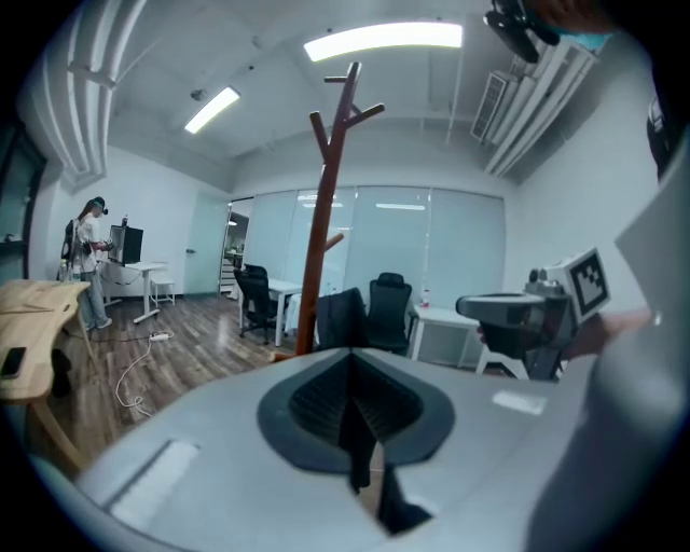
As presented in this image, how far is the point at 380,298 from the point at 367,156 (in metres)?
2.31

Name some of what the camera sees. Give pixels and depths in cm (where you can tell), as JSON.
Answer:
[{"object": "person", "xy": [92, 260]}, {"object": "rack", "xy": [329, 193], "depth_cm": 29.6}, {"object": "dark garment", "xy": [341, 319]}]

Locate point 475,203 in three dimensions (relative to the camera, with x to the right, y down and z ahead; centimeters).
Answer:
(189.5, -103.0, 192.4)

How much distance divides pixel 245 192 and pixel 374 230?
10.437 ft

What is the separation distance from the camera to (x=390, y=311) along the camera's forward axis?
1991 mm

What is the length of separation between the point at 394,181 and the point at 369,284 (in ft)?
5.33

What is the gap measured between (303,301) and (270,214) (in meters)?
3.26

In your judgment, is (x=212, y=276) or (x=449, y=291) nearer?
(x=449, y=291)

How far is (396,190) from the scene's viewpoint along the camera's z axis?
2.28 metres

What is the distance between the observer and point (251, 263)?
306.0 centimetres

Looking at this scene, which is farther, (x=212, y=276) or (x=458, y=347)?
(x=212, y=276)

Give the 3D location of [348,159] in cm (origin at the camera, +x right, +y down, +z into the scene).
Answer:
(3.1, -198.3, 249.4)

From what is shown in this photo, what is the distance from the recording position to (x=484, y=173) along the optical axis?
184.7cm

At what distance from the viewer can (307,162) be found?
2727 mm

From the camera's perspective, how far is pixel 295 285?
8.434 feet

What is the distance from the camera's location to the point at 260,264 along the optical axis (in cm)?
297.4

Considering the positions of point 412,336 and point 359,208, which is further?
point 359,208

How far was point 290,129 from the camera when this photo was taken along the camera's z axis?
2372mm
